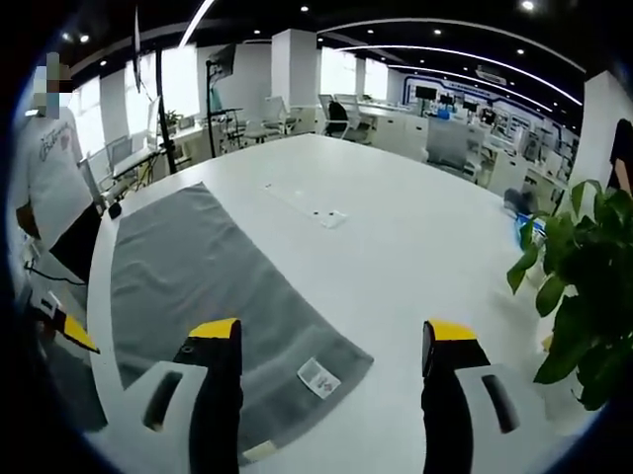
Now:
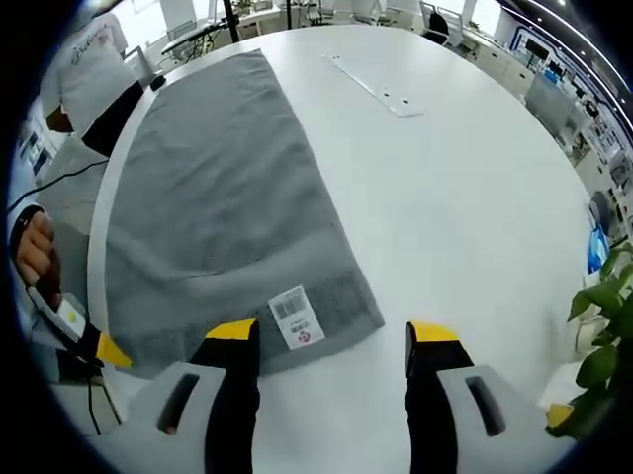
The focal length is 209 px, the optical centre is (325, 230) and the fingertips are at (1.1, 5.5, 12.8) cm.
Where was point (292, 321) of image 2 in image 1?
[316, 381]
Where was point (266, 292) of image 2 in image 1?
[291, 370]
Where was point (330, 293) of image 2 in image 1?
[331, 355]
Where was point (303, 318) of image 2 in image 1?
[322, 376]
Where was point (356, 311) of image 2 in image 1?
[353, 360]
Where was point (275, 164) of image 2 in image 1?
[261, 288]
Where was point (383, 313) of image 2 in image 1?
[369, 354]
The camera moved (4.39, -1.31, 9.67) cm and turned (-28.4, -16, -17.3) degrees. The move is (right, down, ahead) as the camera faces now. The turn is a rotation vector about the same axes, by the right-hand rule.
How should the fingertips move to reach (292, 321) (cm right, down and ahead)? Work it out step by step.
Same point in image 1: (316, 381)
Lens distortion: too large to triangulate
Depth by eye ~ 15.3 cm
Right of the camera ~ -2.7 cm
Down from the camera ~ 7.3 cm
From the fingertips = (right, down, depth) - fingertips = (-2.7, 7.3, 15.3) - (1.1, 5.5, 12.8) = (-3.8, 1.8, 2.5) cm
Between the fingers? no
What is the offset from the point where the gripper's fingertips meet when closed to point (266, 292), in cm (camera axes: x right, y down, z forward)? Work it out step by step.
Same point in image 1: (291, 370)
Lens distortion: too large to triangulate
Depth by eye ~ 16.3 cm
Right of the camera ~ -4.9 cm
Down from the camera ~ 5.2 cm
From the fingertips = (right, down, depth) - fingertips = (-4.9, 5.2, 16.3) - (1.1, 5.5, 12.8) = (-6.0, -0.3, 3.5) cm
Between the fingers? no
